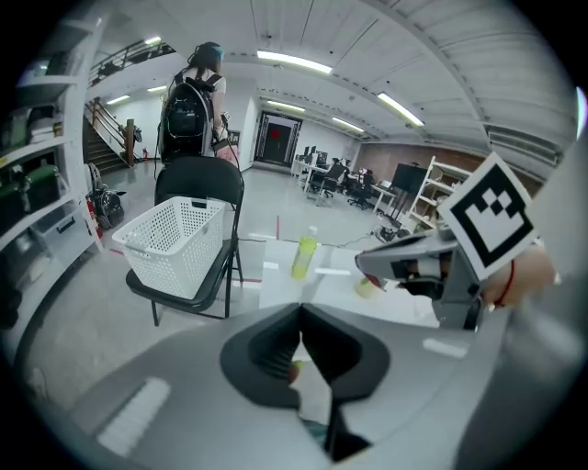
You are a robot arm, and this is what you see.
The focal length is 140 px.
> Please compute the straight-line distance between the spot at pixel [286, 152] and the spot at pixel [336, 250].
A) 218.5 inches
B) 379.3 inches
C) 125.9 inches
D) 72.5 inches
A
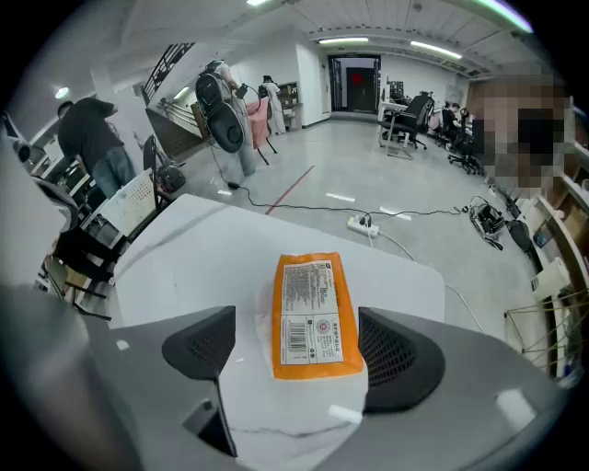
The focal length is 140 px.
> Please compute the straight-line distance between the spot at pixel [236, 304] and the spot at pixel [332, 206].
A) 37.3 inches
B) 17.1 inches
A
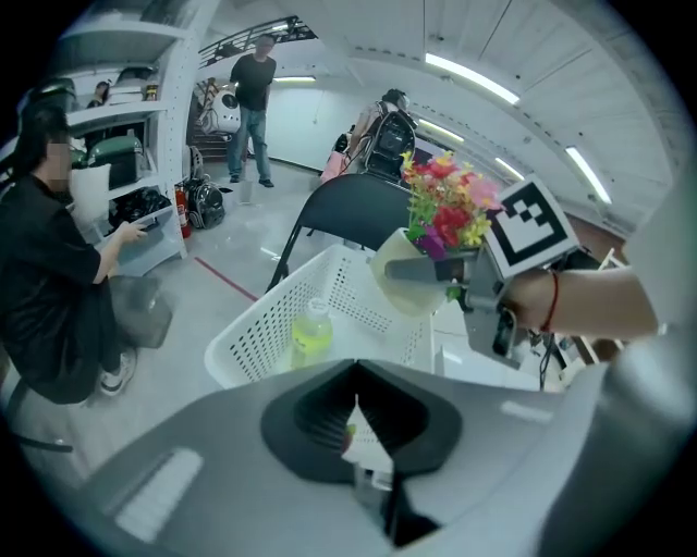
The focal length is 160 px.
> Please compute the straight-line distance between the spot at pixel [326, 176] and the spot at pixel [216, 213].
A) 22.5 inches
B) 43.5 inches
B
